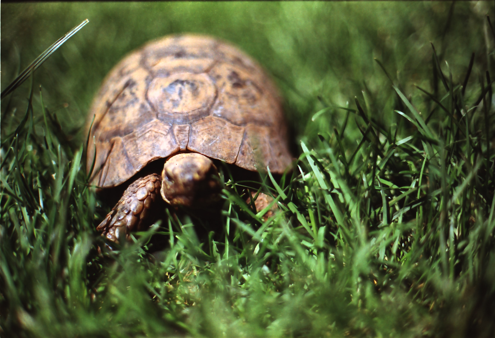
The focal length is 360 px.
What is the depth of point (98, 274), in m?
0.19
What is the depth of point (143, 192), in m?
0.21
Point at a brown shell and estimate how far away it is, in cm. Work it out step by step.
Pixel: (185, 110)
Opposite edges: (89, 116), (279, 103)
Apparent span = √((279 - 89)² + (116 - 103)²) = 190 px
Physical span ≈ 12.5 cm
Depth = focal length · physical span / apparent span = 360 · 12.5 / 190 = 23.7 cm
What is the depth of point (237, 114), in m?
0.24
